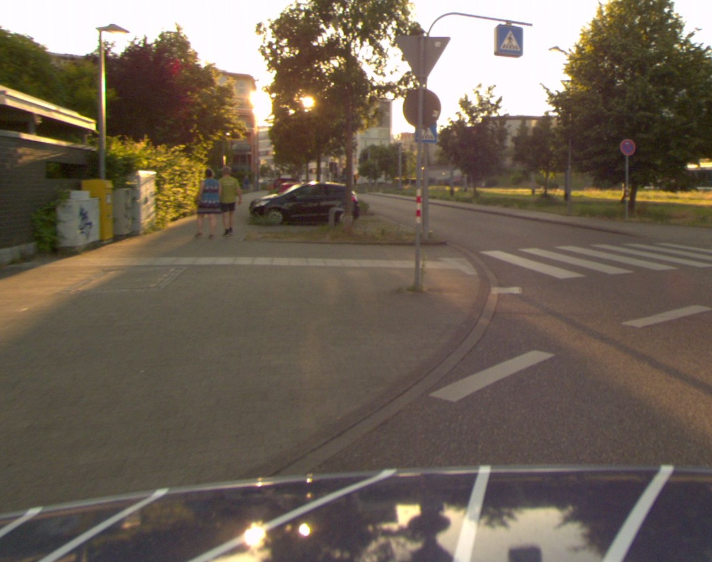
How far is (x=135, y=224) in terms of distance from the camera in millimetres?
14282

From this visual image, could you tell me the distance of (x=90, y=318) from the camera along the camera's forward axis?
683 centimetres

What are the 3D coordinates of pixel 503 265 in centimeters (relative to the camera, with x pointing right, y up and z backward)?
(322, 29, -1121)

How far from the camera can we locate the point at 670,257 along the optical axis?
36.5 feet

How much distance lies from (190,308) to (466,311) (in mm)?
3424

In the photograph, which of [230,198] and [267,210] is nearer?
[230,198]

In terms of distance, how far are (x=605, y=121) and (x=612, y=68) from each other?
2.81 metres

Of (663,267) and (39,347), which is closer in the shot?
(39,347)

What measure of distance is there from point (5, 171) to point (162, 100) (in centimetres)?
1602

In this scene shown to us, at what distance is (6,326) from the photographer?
666 centimetres

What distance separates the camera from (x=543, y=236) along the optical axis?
1606cm

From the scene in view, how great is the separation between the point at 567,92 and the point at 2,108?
20.5 metres

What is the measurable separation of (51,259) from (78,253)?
403 mm

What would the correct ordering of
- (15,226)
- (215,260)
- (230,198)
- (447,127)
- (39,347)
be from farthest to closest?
(447,127), (230,198), (215,260), (15,226), (39,347)

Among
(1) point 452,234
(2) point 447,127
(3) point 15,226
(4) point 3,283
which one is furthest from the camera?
(2) point 447,127

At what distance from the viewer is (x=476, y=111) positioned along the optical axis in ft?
120

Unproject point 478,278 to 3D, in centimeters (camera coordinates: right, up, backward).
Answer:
(235, 3, -989)

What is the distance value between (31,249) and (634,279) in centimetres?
1015

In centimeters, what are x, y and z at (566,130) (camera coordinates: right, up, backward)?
(895, 628, -2091)

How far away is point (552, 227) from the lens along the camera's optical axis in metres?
19.2

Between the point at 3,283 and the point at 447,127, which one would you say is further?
the point at 447,127

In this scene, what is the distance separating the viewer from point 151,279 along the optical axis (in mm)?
9055

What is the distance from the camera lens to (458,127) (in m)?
37.5
